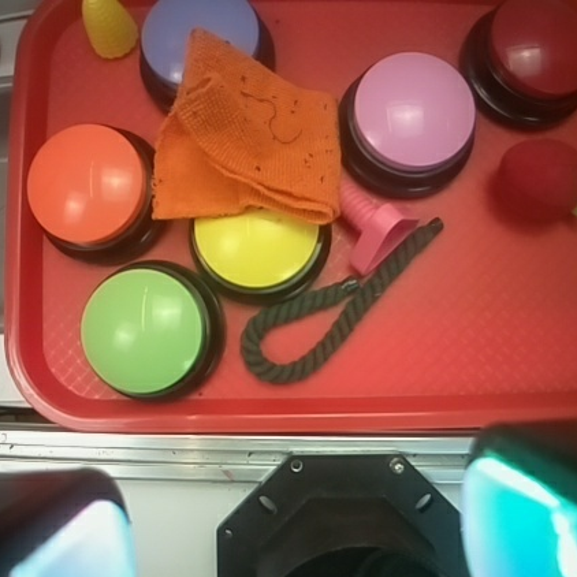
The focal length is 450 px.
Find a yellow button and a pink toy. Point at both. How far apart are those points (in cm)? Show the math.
Yellow button: pixel (259, 249), depth ≈ 24.9 cm
Pink toy: pixel (375, 235), depth ≈ 24.7 cm
Difference across the image ≈ 6.4 cm
Depth difference = 24.9 − 24.7 = 0.2 cm
Straight-line distance = √(difference across the image² + depth difference²) = √(6.4² + 0.2²) = 6.4 cm
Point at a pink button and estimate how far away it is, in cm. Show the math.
Pixel: (412, 110)
Edges: (350, 114), (475, 114)
Apparent size = 475 − 350 = 125 px
Actual size ≈ 7.3 cm
Depth = focal length × actual size ÷ apparent size = 450 × 7.3 ÷ 125 = 26.3 cm
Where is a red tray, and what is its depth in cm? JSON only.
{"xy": [532, 342], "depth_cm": 28.7}
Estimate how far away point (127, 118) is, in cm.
28.8
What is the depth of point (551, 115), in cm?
27.4
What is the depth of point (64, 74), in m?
0.288
